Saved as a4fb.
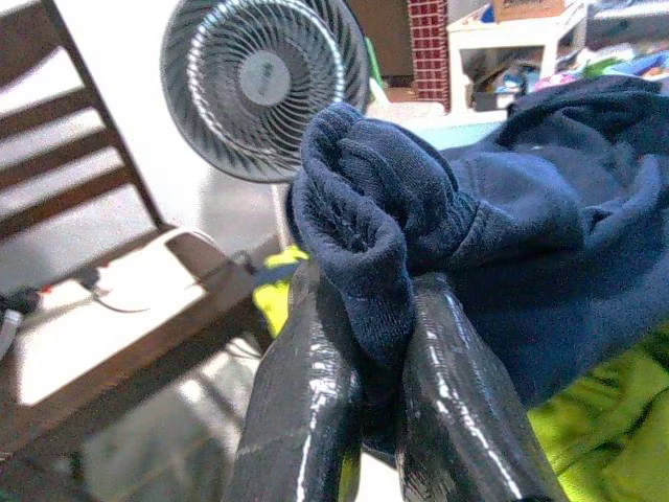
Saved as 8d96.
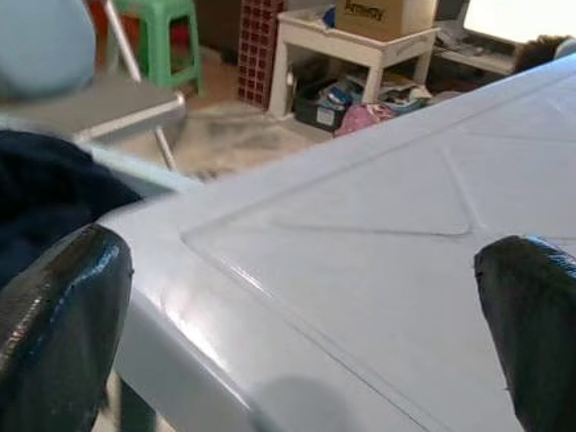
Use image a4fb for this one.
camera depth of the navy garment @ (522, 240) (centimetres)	9.5
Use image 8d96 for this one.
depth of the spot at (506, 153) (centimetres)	28.7
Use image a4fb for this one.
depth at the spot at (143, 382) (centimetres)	58.5
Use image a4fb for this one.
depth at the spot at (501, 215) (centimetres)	9.3
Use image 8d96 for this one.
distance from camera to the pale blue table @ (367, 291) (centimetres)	17.2
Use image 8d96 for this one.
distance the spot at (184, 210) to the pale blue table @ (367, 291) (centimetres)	7.4
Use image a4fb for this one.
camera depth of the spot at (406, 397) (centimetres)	6.1
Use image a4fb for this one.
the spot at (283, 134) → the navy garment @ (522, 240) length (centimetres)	52.6
